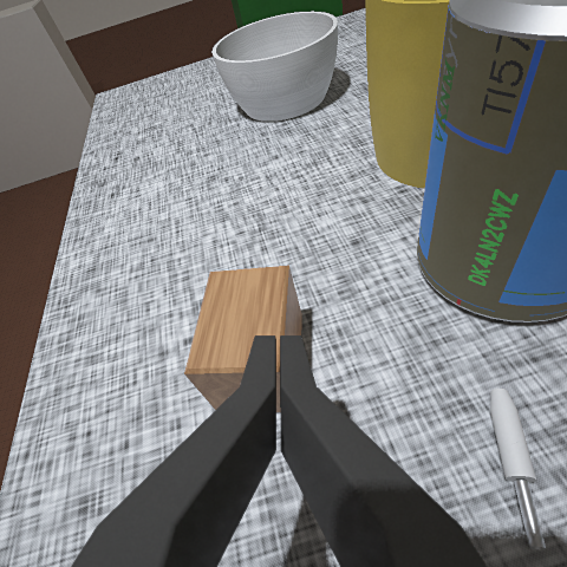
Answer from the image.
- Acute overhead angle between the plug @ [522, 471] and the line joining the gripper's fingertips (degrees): 82 deg
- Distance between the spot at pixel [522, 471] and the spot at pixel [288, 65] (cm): 27.0 cm
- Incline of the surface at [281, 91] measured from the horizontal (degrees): 76 deg
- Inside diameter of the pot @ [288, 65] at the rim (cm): 9.5 cm
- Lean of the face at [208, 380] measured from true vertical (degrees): 0 deg
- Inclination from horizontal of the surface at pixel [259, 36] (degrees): 84 deg
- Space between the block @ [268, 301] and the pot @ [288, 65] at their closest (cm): 18.7 cm
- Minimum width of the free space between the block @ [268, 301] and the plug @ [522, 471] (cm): 6.8 cm
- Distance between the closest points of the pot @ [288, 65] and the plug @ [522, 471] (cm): 24.5 cm
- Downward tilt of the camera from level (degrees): 49 deg
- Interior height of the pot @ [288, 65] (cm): 4.9 cm
